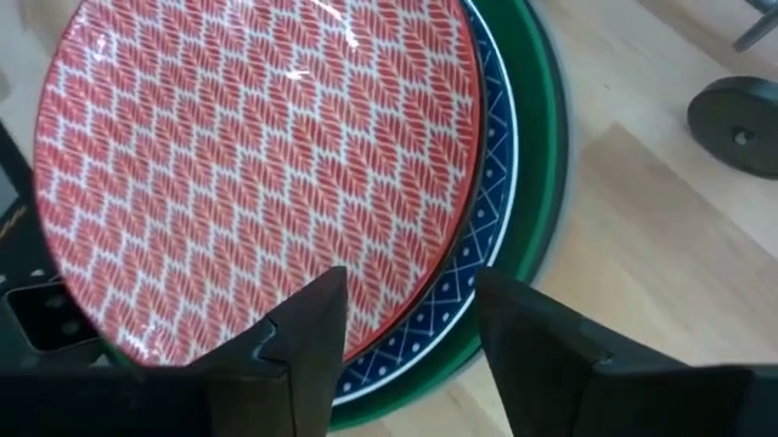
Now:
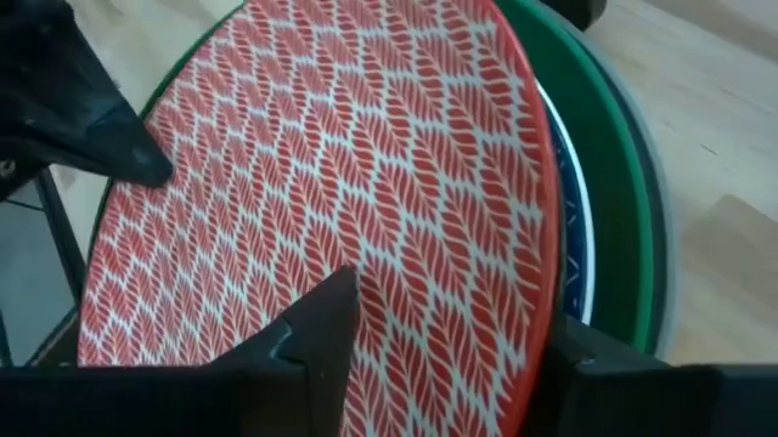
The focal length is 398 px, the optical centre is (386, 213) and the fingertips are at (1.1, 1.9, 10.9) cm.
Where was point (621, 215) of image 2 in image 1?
[538, 131]
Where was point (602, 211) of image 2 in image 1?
[524, 129]
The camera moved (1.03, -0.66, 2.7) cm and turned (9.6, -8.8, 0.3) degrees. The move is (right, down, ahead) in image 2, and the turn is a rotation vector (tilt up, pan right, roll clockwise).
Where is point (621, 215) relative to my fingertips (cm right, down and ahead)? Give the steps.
In image 1: (538, 131)
Lens distortion: small, but the point shifts too little to triangulate reliably
Estimated depth ~ 10.8 cm
Right of the camera = (x - centre x) * depth / focal length = (621 - 386) * 10.8 / 398 = 6.4 cm
Down from the camera = (y - centre y) * depth / focal length = (215 - 213) * 10.8 / 398 = 0.1 cm
From the fingertips = (right, down, depth) - fingertips = (6.4, 0.1, 10.8) - (1.1, 1.9, 10.9) = (5.3, -1.8, -0.1) cm
Would the fingertips close on that exact spot? no
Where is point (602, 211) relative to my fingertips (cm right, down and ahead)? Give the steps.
In image 1: (524, 129)
Lens distortion: small, but the point shifts too little to triangulate reliably
Estimated depth ~ 11.0 cm
Right of the camera = (x - centre x) * depth / focal length = (602 - 386) * 11.0 / 398 = 6.0 cm
Down from the camera = (y - centre y) * depth / focal length = (211 - 213) * 11.0 / 398 = -0.1 cm
From the fingertips = (right, down, depth) - fingertips = (6.0, -0.1, 11.0) - (1.1, 1.9, 10.9) = (4.9, -2.0, 0.1) cm
Would the fingertips close on that exact spot? maybe
